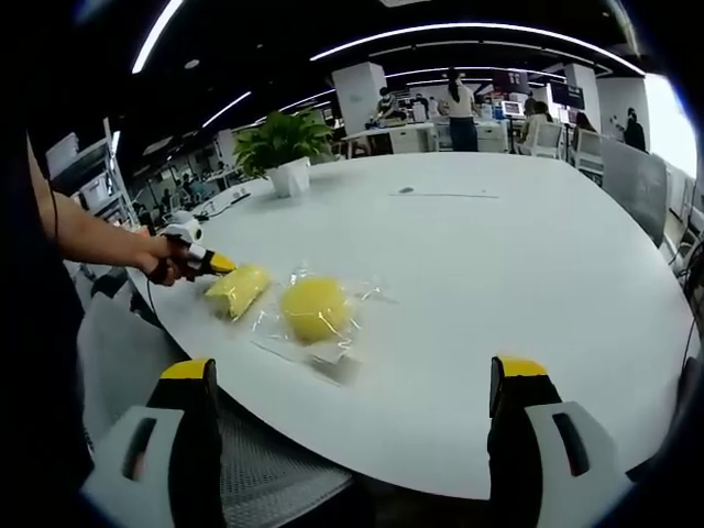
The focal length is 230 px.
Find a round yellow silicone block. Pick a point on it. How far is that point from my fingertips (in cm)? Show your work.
Where the fingertips would meet: pixel (372, 354), depth ≈ 12.8 cm
Round yellow silicone block: pixel (314, 307), depth ≈ 25.4 cm
Forward = object depth − fingertip depth = 25.4 − 12.8 = 12.6 cm
Right of the fingertips ≈ -5.6 cm
Down from the fingertips ≈ -0.2 cm
Straight-line distance = √(forward² + right² + down²) = √(12.6² + (-5.6)² + (-0.2)²) = 13.8 cm
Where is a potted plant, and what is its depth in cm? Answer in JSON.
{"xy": [275, 151], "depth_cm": 70.7}
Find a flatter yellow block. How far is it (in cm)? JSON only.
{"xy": [243, 285], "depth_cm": 33.7}
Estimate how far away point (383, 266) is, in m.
0.35
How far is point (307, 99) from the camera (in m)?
5.04
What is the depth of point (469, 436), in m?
0.13
